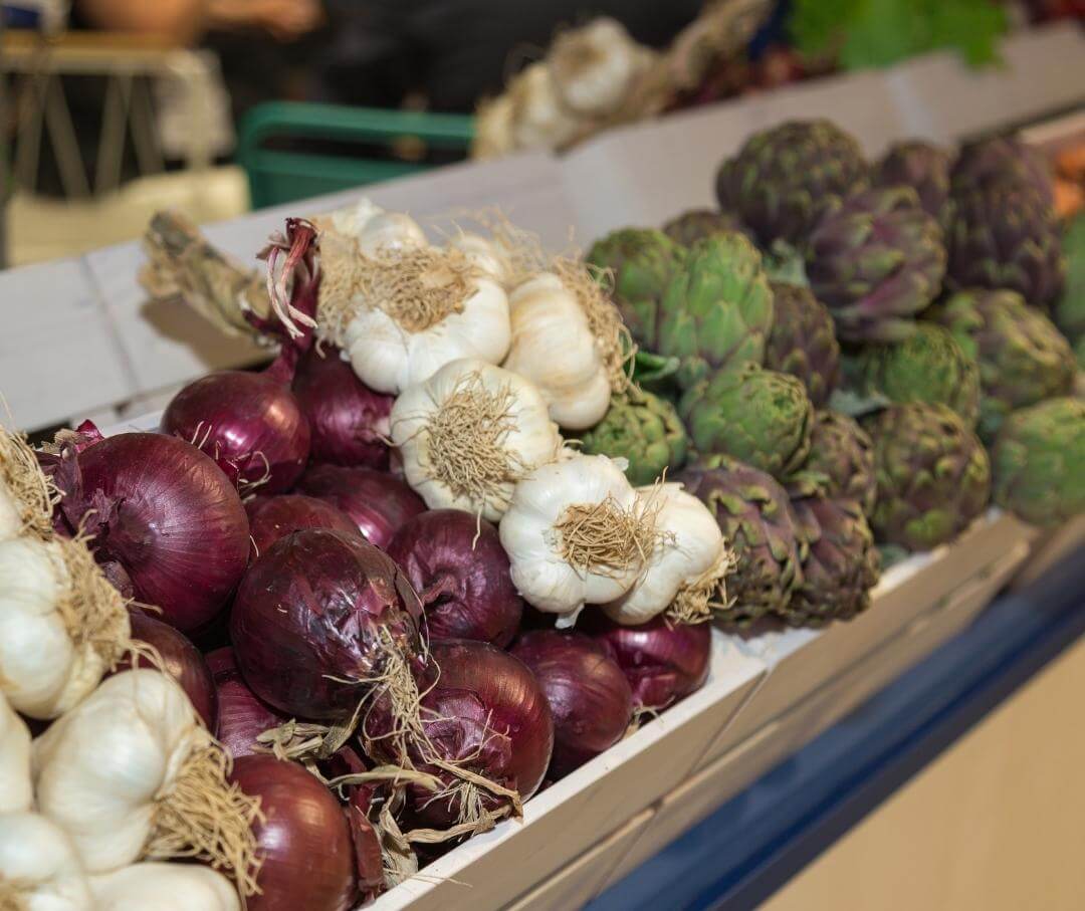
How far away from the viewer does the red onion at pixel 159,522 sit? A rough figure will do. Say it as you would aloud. twenty-six inches
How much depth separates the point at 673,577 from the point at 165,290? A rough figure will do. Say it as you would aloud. five inches
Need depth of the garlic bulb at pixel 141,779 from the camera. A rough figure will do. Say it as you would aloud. twenty-three inches
